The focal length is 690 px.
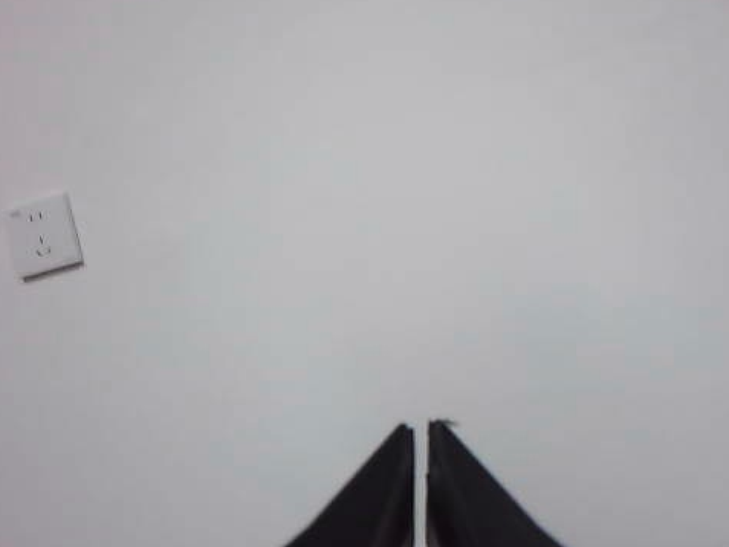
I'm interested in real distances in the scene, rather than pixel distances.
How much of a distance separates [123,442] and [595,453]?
55.3 cm

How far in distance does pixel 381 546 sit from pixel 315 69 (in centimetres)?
75.7

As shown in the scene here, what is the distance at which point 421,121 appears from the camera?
2.486ft

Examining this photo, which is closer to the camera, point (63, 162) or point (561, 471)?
point (561, 471)

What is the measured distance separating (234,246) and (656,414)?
0.50 metres

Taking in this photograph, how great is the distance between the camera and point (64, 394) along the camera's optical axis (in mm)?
880

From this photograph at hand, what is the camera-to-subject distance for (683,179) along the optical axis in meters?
0.68

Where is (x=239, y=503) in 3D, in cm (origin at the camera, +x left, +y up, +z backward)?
(14.6, -26.9, -82.1)

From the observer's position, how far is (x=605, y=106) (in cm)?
70.6

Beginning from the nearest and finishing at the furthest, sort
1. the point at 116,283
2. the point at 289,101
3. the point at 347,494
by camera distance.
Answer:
1. the point at 347,494
2. the point at 289,101
3. the point at 116,283

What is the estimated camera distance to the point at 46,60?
0.88 meters

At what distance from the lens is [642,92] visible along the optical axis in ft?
2.28

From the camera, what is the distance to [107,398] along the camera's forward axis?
0.86m

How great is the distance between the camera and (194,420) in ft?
2.74

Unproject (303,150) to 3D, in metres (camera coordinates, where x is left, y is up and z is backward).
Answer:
(0.069, 0.140, -0.793)

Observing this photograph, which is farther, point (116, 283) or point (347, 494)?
point (116, 283)

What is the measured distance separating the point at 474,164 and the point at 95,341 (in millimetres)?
502

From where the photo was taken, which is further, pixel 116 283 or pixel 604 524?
pixel 116 283

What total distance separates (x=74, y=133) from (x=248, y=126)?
223 mm

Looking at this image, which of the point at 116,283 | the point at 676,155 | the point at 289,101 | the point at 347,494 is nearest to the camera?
the point at 347,494

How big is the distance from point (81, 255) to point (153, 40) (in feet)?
0.89

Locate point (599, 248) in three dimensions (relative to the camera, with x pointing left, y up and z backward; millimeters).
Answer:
(-245, 26, -705)

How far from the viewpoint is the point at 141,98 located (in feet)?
2.78
